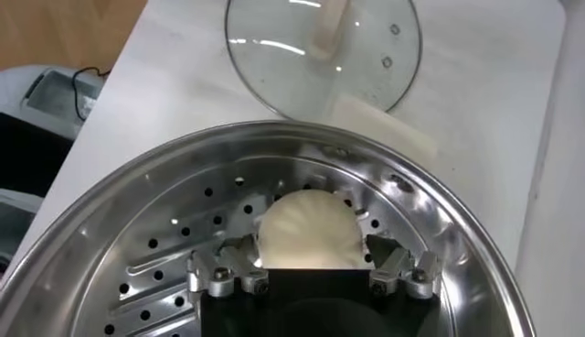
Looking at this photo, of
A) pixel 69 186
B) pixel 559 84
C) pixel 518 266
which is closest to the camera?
pixel 69 186

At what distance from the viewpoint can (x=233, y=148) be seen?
247mm

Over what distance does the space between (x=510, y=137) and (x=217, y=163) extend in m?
0.428

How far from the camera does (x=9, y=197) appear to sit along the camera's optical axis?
0.784 m

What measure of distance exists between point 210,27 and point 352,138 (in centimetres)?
28.8

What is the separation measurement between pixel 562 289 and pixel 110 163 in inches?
22.14

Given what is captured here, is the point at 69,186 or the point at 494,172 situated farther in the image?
the point at 494,172

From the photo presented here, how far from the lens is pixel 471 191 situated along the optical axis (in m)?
0.417

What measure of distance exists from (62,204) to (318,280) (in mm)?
355

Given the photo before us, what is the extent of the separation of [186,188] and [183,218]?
26 millimetres

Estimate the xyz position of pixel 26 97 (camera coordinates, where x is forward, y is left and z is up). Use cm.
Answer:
(84.0, 76.1, 20.4)

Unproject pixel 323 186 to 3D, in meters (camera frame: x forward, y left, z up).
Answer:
(0.258, -0.023, -0.014)

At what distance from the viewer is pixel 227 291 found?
14.3 centimetres

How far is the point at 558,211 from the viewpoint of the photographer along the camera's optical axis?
1.266 feet

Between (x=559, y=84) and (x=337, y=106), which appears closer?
(x=337, y=106)

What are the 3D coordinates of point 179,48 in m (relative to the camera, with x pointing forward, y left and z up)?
(0.400, 0.156, 0.162)

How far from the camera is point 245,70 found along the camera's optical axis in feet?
1.320

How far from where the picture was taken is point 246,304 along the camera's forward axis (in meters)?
0.139

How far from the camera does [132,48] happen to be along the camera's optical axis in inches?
15.51

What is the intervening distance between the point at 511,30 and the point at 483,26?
1.85 inches

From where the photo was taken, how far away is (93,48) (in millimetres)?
1088

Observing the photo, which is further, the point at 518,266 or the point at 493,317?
the point at 518,266

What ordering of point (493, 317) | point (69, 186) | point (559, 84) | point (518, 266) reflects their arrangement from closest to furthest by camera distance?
point (493, 317) → point (69, 186) → point (518, 266) → point (559, 84)
